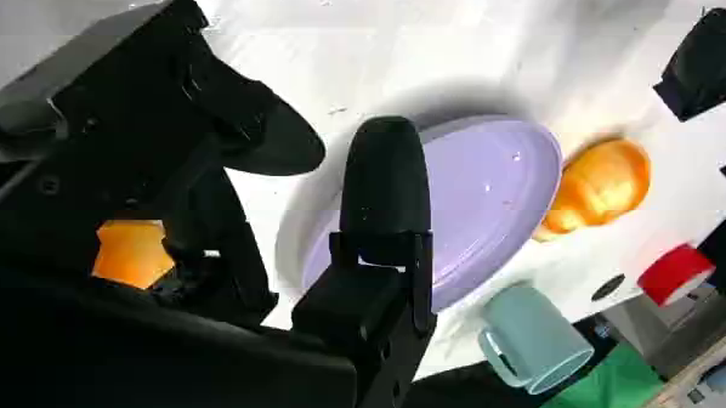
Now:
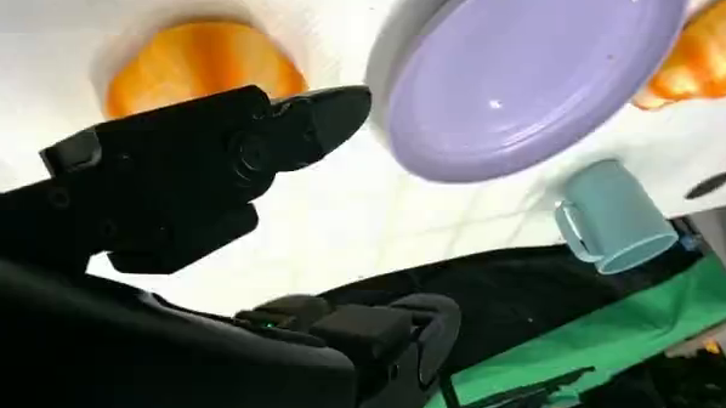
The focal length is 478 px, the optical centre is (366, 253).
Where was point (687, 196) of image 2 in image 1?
[593, 298]
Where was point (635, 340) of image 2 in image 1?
out of view
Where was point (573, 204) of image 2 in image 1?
[494, 329]
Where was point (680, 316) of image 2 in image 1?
[610, 404]
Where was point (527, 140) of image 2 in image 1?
[442, 281]
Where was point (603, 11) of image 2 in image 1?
[492, 169]
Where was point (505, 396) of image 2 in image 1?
out of view
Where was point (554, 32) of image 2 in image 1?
[451, 190]
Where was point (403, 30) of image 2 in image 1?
[309, 206]
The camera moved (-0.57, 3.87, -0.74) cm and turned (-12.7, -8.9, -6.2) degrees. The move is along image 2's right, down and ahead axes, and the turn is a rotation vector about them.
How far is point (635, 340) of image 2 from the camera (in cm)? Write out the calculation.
In image 1: out of view, so can't triangulate
Depth by eye ≈ 101.3 cm
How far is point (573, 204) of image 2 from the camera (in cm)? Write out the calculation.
In image 1: (494, 329)
Lens distortion: small
Without the rotation = (494, 329) rotated by (12.7, 8.9, 6.2) degrees = (572, 242)
Parallax in y = 242 - 204 = 38 px
Pixels from centre = 242 - 253 = -11 px
Depth = (focal length × move down - pixels from centre × move ahead) / parallax = (478 × 3.87 - (-11) × (-0.74)) / 38 = (1849.86 - 8.14) / 38 = 1841.72 / 38 = 48.5 cm
